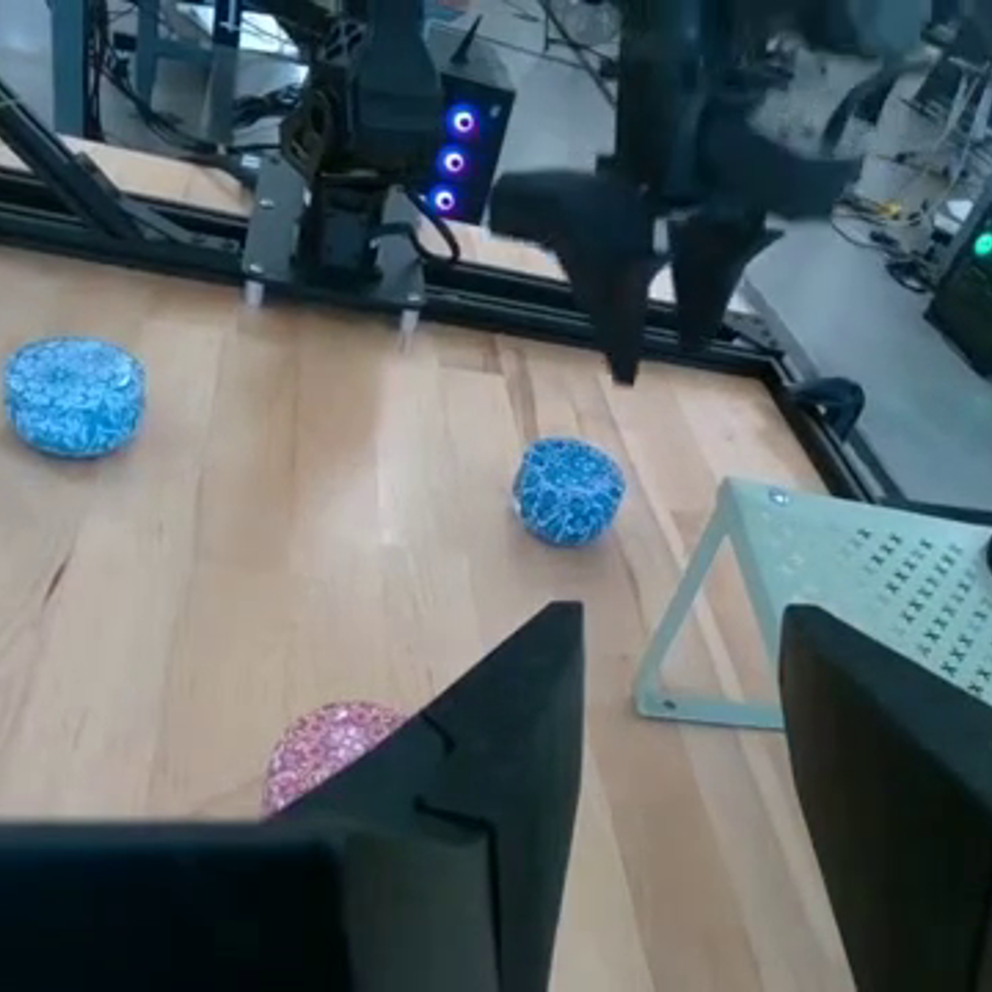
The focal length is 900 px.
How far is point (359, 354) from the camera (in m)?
0.606
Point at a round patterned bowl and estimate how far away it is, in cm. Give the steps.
Location: (340, 731)
Endpoints: (265, 781), (378, 706)
Span in the image = √((378 - 265)² + (781 - 706)²) = 136 px
True span ≈ 4.8 cm
Depth = focal length × true span / span in the image = 900 × 4.8 / 136 = 31.8 cm
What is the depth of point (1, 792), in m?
0.318
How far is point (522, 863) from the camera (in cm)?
6.9
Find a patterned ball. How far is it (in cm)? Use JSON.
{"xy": [75, 381], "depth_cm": 43.8}
